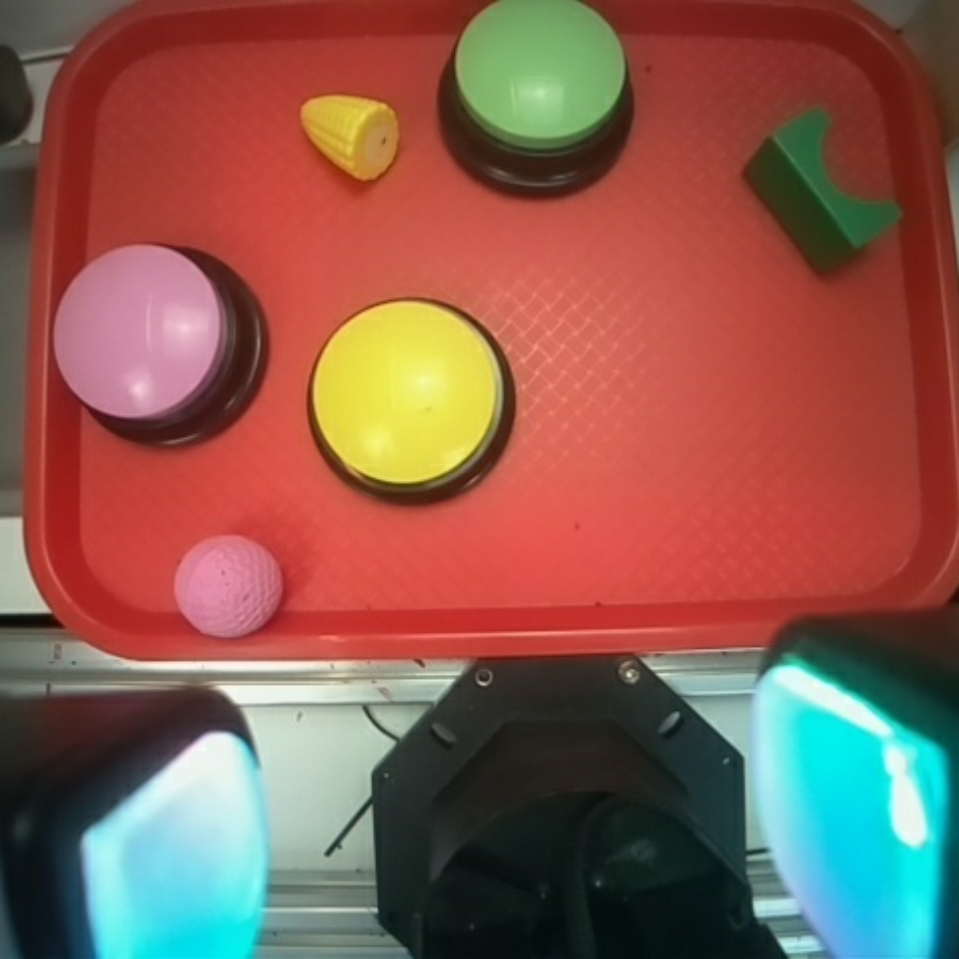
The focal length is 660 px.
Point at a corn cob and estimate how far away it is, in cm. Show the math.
Pixel: (352, 136)
Endpoints: (308, 137), (398, 137)
Apparent span = 398 - 308 = 90 px
Real span: about 3.9 cm
Distance from the camera = focal length * real span / apparent span = 660 * 3.9 / 90 = 28.6 cm
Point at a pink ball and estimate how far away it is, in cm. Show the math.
Pixel: (228, 586)
Endpoints: (174, 587), (282, 587)
Apparent span = 282 - 174 = 108 px
Real span: about 4.0 cm
Distance from the camera = focal length * real span / apparent span = 660 * 4.0 / 108 = 24.4 cm
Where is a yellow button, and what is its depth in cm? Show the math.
Pixel: (408, 394)
Endpoints: (410, 300), (410, 502)
Apparent span = 502 - 300 = 202 px
Real span: about 8.1 cm
Distance from the camera = focal length * real span / apparent span = 660 * 8.1 / 202 = 26.5 cm
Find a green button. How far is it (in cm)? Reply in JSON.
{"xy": [542, 72], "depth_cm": 26.3}
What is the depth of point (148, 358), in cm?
25.3
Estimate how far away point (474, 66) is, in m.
0.26
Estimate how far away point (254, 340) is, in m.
0.28
